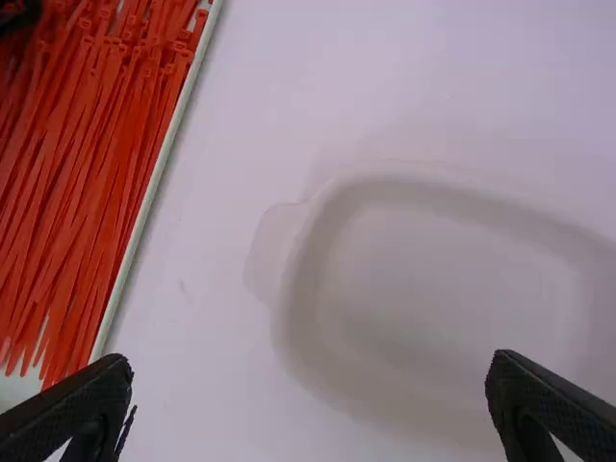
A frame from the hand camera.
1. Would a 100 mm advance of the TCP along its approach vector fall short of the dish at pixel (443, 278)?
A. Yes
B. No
A
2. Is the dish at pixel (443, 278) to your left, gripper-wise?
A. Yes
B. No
B
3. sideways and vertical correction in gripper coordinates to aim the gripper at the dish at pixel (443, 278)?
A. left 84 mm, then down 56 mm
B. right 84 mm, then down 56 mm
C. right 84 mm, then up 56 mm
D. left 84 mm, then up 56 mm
B
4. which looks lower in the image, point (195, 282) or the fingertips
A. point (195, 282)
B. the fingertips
B
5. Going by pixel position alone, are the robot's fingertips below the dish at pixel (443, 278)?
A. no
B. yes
B
